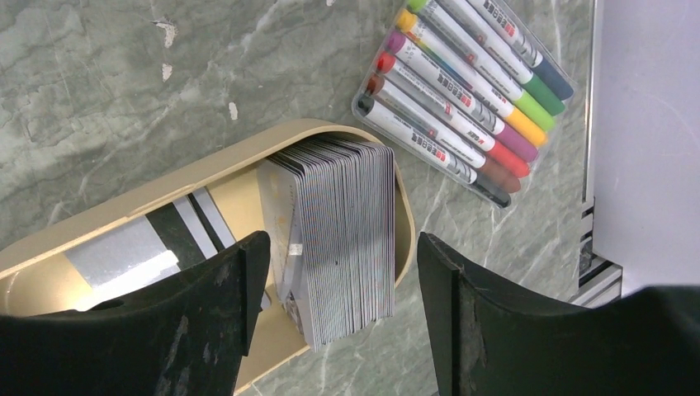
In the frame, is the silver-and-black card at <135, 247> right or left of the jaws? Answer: left
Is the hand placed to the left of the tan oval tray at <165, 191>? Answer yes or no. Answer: no
